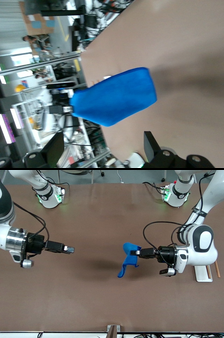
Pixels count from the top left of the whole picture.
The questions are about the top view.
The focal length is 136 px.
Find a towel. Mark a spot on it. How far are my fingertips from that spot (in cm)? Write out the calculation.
Where the fingertips would meet: at (104, 133), depth ≈ 16.4 cm
Towel: at (115, 96), depth ≈ 42.0 cm
Ahead = object depth − fingertip depth = 42.0 − 16.4 = 25.6 cm
Right of the fingertips ≈ 1.9 cm
Down from the fingertips ≈ -2.4 cm
Total distance = √(ahead² + right² + down²) = √(25.6² + 1.9² + (-2.4)²) = 25.8 cm
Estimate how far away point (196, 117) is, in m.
0.536
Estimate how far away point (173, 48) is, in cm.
53.6
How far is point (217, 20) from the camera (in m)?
0.394
